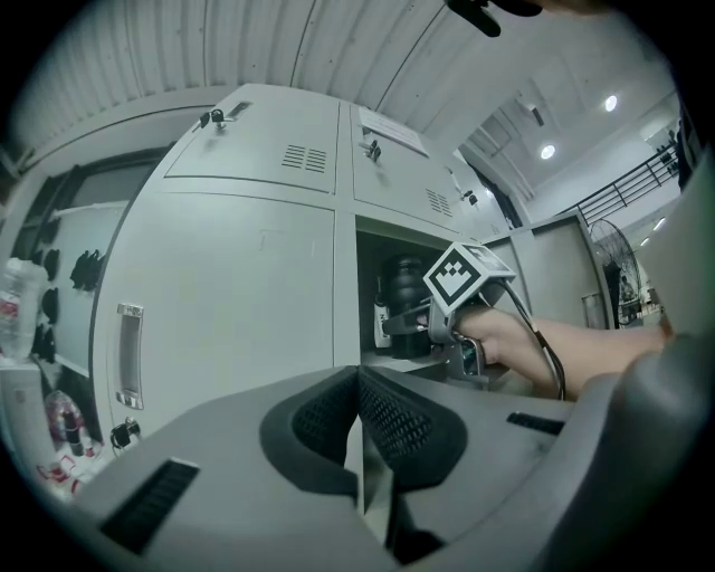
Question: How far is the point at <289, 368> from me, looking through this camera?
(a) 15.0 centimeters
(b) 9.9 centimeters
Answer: (a)

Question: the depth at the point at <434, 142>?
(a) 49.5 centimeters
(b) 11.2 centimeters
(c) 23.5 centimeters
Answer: (a)

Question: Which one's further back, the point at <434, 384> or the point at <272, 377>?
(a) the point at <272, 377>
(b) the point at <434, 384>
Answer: (a)

